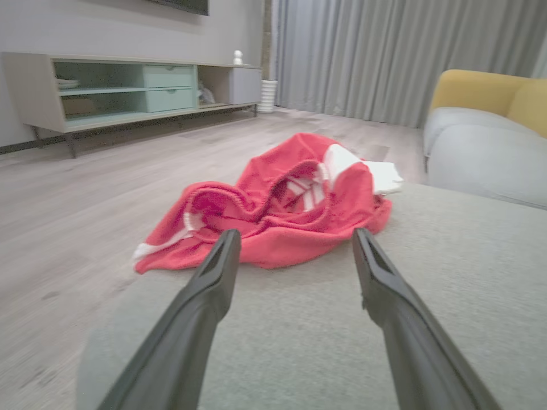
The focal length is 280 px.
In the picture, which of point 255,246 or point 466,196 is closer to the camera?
point 255,246

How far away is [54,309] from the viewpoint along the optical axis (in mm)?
657

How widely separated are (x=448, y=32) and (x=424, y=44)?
266 millimetres

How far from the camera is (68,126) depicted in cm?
151.2

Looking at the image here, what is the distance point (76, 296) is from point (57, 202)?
2.003 ft

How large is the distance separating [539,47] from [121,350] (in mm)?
4207

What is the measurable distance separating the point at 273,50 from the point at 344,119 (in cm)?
138.3

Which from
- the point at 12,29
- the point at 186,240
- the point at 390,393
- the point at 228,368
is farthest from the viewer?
the point at 12,29

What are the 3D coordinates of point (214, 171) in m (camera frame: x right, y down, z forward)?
(-0.315, -0.180, 1.544)

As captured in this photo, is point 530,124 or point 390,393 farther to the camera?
point 530,124

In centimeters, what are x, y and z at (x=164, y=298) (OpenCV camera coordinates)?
(-9.1, 7.8, 23.7)

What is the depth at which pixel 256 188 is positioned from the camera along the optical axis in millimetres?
315

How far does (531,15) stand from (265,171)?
4.018 metres

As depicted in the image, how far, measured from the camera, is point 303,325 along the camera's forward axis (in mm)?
204

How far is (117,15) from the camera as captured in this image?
6.435ft

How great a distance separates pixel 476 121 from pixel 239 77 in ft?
6.593

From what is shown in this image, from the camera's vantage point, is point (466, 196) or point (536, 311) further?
point (466, 196)

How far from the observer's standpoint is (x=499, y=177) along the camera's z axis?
619 mm

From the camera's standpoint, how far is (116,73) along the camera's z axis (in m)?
1.935

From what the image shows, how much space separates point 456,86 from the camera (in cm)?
240.1

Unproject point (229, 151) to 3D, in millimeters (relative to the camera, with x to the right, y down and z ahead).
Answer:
(-290, -358, 1901)

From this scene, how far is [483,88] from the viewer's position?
2.290 meters

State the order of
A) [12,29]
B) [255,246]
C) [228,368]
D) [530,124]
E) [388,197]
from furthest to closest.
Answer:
[530,124], [12,29], [388,197], [255,246], [228,368]
